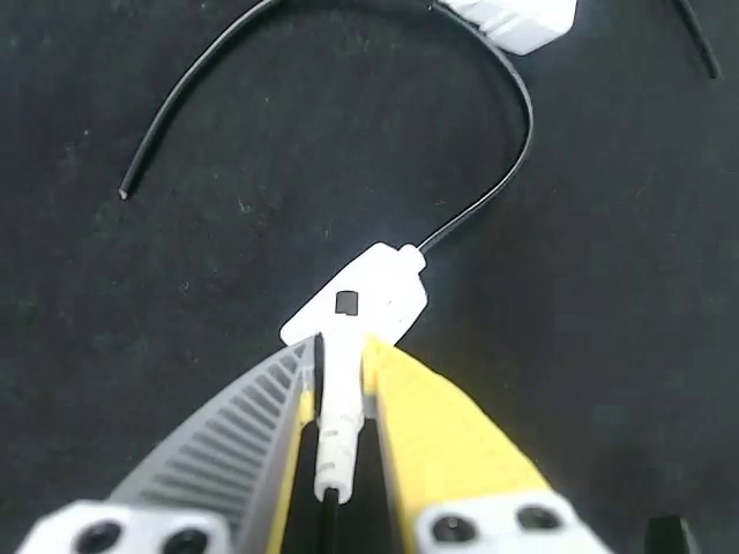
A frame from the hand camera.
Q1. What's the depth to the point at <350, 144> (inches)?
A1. 7.7 in

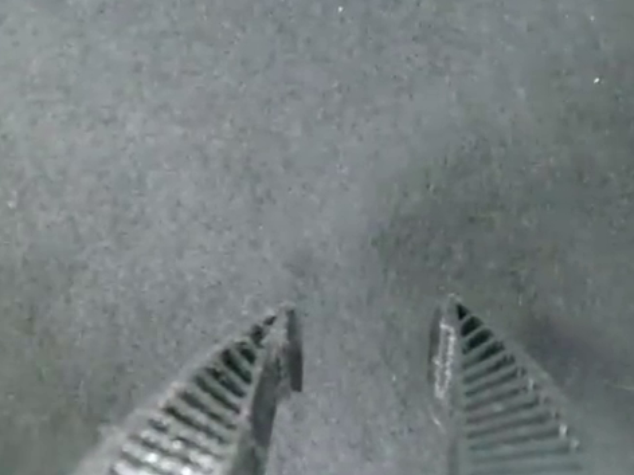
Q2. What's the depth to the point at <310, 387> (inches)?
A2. 5.8 in

